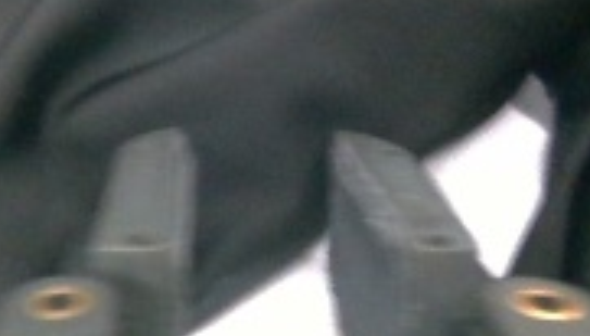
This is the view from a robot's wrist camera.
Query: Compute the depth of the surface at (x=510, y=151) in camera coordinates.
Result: about 10.8 cm
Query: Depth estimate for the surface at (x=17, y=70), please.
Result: about 12.1 cm
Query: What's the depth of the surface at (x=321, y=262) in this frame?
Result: about 9.7 cm
